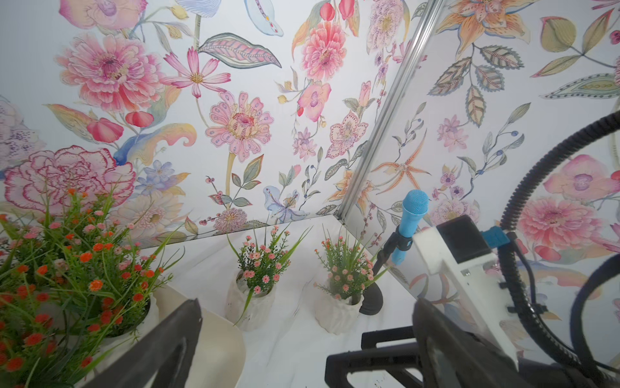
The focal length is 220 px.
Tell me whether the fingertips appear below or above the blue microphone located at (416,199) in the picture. The fingertips appear below the blue microphone located at (416,199) in the picture.
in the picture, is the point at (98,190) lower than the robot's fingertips No.
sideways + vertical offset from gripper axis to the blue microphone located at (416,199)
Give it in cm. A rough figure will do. The gripper should go 22 centimetres right and 12 centimetres down.
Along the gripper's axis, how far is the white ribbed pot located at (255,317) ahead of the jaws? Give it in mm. 194 millimetres or so.
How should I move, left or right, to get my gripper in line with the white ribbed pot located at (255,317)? That's left.
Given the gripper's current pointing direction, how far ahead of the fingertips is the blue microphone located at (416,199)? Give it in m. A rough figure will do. 0.31 metres more.
